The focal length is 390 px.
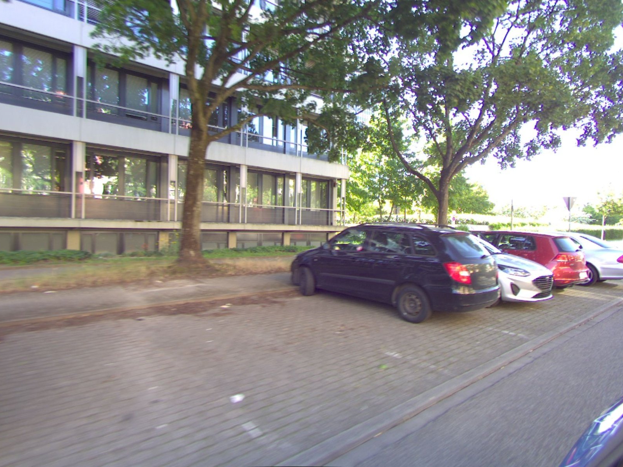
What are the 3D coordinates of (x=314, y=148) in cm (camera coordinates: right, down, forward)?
(8, -306, 1440)

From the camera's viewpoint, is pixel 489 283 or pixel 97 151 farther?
pixel 97 151

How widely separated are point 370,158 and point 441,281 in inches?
935

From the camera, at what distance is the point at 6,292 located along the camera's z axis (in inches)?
248

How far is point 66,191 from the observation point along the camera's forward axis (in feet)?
46.8

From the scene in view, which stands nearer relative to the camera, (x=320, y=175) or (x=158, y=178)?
(x=158, y=178)

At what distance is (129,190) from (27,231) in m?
4.17

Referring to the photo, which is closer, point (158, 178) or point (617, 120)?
point (617, 120)

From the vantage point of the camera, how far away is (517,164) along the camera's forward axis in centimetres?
1907

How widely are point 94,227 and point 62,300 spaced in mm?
11199

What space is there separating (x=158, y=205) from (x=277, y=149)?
7801 mm

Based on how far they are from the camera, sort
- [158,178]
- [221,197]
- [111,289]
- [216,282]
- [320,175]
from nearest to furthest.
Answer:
1. [111,289]
2. [216,282]
3. [158,178]
4. [221,197]
5. [320,175]

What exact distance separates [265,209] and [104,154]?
28.8 feet

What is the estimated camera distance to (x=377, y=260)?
6587 mm

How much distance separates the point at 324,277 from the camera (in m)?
7.54

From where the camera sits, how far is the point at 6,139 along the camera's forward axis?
13957 millimetres

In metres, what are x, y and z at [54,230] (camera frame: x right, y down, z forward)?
(-10.25, -0.12, 15.00)

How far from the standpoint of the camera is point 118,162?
16602 millimetres

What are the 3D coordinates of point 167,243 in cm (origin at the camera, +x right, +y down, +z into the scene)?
(-484, 30, 1278)

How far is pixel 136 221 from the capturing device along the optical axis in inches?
628

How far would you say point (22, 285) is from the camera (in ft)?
21.9

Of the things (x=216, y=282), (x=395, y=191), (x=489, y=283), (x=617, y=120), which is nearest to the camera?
(x=489, y=283)

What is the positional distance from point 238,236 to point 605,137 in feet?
55.5
